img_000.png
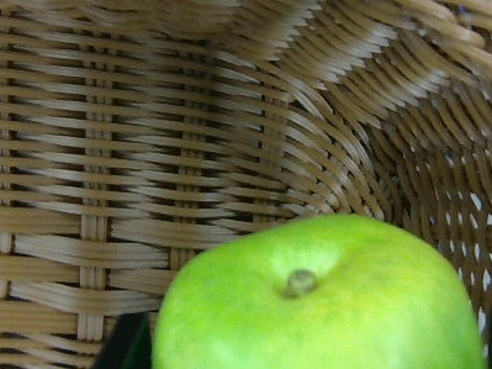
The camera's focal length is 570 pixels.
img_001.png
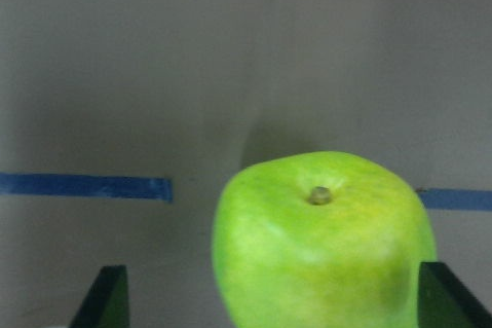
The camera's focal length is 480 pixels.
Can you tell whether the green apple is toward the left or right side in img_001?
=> Right.
